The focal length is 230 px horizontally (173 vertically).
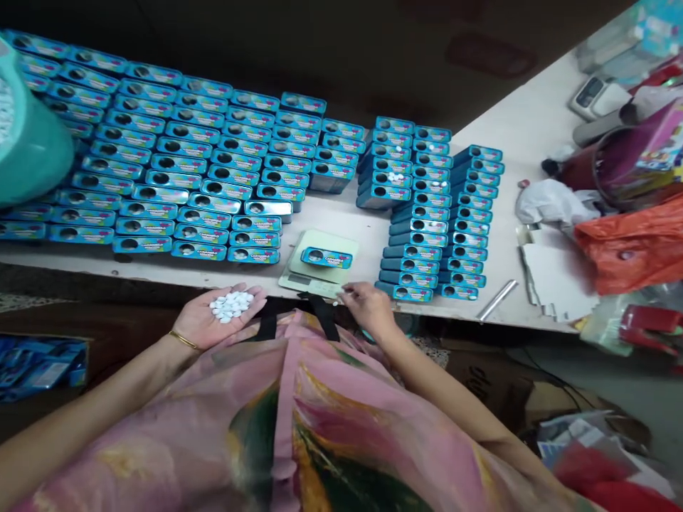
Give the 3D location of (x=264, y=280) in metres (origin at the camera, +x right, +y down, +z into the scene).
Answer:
(-0.163, 0.070, 0.469)

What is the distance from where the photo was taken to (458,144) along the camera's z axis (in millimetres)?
980

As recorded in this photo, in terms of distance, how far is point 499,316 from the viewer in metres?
0.634

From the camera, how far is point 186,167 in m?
0.359

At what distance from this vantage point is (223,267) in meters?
0.461

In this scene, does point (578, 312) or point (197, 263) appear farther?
point (578, 312)

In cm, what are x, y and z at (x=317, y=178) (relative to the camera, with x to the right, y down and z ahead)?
(-5.0, -21.3, 45.7)

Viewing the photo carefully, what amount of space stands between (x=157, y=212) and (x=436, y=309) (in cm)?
64.0

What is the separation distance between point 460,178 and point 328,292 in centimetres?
42.9

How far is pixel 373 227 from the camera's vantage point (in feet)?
1.759

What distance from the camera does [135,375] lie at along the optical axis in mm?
230

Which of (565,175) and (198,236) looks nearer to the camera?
(198,236)

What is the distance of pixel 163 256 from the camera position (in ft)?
1.453

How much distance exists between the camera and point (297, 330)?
11.68 inches

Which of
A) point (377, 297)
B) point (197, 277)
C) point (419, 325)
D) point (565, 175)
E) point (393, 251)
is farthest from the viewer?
point (419, 325)

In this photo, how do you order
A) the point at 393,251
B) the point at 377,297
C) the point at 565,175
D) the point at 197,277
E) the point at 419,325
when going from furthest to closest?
the point at 419,325 → the point at 565,175 → the point at 393,251 → the point at 197,277 → the point at 377,297

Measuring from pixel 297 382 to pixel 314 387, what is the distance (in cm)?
1.3

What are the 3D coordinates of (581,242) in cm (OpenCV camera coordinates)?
(59.5, -4.7, 59.5)

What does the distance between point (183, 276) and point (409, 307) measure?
513 mm

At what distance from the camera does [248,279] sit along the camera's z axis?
46.7 centimetres

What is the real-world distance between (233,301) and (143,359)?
0.396 ft

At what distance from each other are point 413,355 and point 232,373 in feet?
0.802

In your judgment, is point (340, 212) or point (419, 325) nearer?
point (340, 212)
